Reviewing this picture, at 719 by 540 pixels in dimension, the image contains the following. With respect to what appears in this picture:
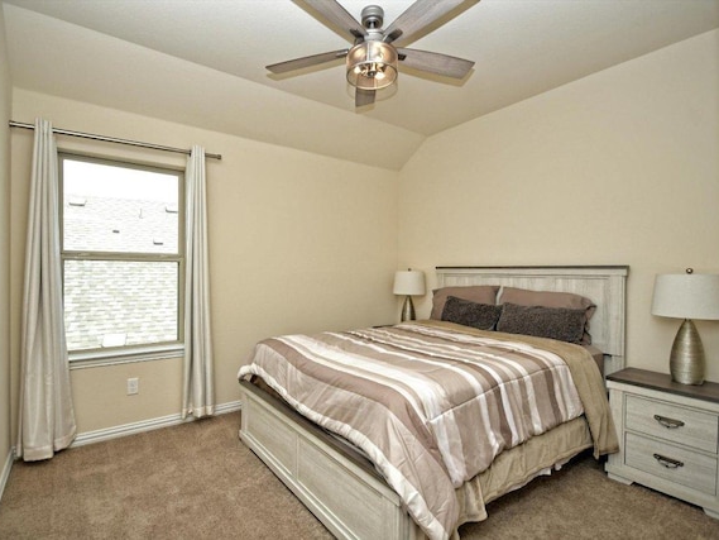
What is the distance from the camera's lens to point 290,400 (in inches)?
85.8

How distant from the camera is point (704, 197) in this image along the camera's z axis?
2549 millimetres

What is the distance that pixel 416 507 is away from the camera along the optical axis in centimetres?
145

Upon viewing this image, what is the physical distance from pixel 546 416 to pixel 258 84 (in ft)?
10.1

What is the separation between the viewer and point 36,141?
251cm

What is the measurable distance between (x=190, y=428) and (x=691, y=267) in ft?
12.4

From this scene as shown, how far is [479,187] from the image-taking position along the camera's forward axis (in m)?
3.86

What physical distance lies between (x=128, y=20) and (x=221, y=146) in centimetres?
121

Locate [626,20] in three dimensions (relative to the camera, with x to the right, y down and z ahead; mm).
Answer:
(1601, -1498, 2398)

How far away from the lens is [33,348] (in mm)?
2497

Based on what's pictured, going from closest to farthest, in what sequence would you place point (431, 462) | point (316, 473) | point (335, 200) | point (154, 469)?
point (431, 462) < point (316, 473) < point (154, 469) < point (335, 200)

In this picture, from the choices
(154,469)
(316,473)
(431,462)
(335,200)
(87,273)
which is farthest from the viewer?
(335,200)

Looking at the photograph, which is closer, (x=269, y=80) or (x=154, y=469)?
(x=154, y=469)

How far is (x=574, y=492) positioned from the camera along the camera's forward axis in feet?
7.38

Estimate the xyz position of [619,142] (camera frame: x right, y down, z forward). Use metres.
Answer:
(1.90, -0.94, 2.92)

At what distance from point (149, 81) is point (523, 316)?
3282 millimetres

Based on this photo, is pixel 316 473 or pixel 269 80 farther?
pixel 269 80

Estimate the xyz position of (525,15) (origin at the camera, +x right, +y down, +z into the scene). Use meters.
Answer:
(0.97, -1.49, 2.32)

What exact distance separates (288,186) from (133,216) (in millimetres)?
1416

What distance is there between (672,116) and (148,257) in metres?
3.97

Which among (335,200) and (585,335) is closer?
(585,335)

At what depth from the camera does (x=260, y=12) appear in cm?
225

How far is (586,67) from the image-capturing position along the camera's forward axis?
2937mm
